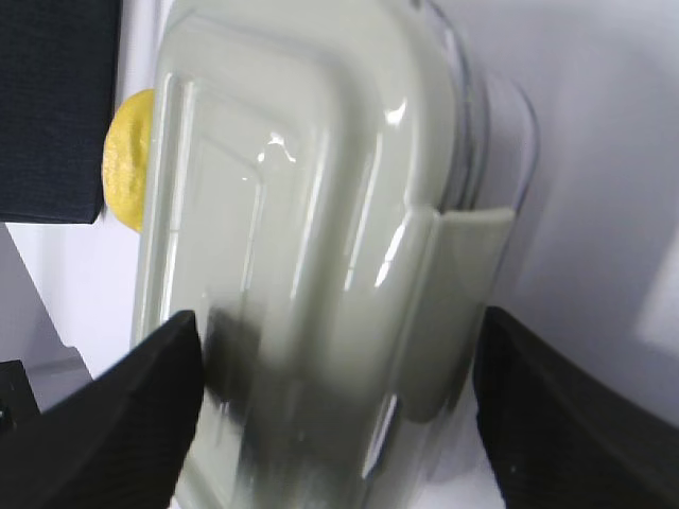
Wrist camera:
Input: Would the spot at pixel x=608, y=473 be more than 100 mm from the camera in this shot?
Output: nope
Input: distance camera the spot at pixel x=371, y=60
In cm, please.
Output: 7.1
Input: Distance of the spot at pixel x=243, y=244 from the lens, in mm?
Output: 98
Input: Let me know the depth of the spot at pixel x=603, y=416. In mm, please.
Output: 76
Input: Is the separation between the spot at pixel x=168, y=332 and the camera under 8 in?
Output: yep
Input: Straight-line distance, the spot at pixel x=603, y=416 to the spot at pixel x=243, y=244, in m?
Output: 0.065
